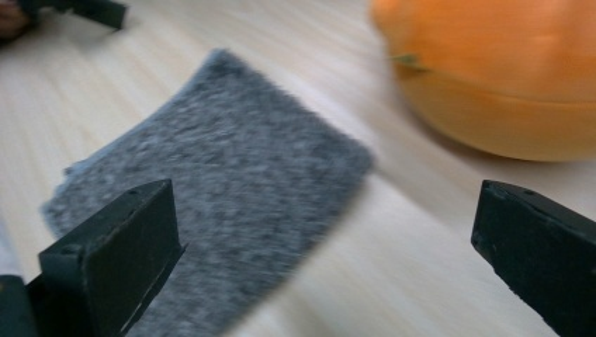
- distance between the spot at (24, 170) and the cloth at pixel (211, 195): 146 mm
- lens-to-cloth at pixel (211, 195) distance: 170 mm
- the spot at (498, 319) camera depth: 136 mm
